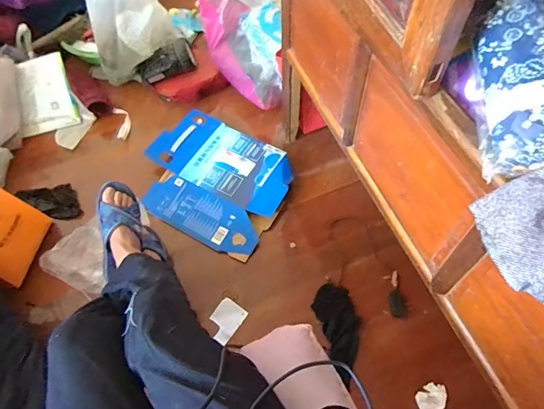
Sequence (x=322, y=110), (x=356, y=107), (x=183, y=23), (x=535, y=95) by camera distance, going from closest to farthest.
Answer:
(x=535, y=95), (x=356, y=107), (x=322, y=110), (x=183, y=23)

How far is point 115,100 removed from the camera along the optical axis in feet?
4.43

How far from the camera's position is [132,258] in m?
0.78

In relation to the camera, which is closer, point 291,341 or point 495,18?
point 495,18

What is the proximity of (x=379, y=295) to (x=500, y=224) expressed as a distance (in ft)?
2.02

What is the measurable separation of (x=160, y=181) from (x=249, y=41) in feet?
1.75

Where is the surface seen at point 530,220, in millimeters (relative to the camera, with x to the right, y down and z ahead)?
(244, 15, 378)

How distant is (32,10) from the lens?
130.4cm

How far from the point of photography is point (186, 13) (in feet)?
4.99

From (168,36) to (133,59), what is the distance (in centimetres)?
14.0

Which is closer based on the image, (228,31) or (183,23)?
(228,31)

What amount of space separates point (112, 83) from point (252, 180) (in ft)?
2.20

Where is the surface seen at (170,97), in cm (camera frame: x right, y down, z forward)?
(-34.5, -36.4, 134.1)

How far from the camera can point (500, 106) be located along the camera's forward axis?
41.4 cm

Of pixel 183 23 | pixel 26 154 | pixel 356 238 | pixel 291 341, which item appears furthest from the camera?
pixel 183 23

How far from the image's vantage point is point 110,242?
2.833 feet

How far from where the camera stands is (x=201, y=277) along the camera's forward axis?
3.303 feet

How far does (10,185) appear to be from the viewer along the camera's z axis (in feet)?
3.79

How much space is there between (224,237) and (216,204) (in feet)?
0.33

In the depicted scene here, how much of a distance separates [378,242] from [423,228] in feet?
1.37

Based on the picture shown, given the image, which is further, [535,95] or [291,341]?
[291,341]

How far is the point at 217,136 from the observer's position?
1.19 m

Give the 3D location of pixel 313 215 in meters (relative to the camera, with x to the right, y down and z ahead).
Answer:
(0.111, 0.029, 1.075)
